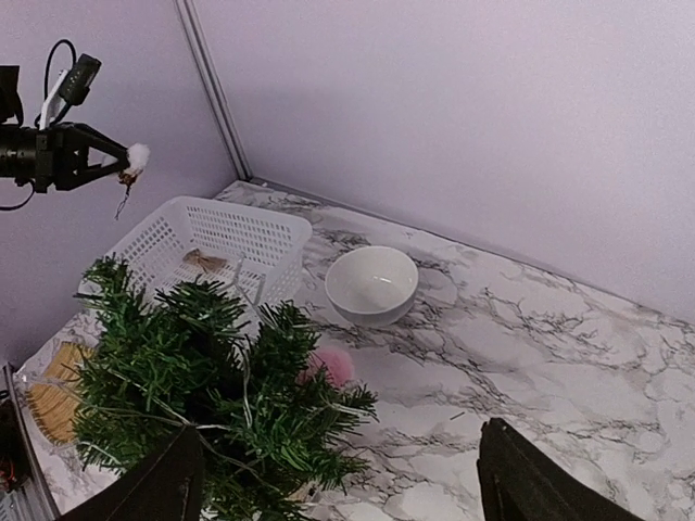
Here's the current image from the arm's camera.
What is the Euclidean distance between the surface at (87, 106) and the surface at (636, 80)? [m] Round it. Around 0.86 meters.
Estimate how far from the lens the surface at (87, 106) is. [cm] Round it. The depth is 57 centimeters.
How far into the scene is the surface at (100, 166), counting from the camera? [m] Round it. Roughly 0.34 meters.
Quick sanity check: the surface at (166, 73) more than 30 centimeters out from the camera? yes
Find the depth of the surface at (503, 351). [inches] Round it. That's 17 inches.
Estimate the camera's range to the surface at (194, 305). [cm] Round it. Looks like 21 centimeters.
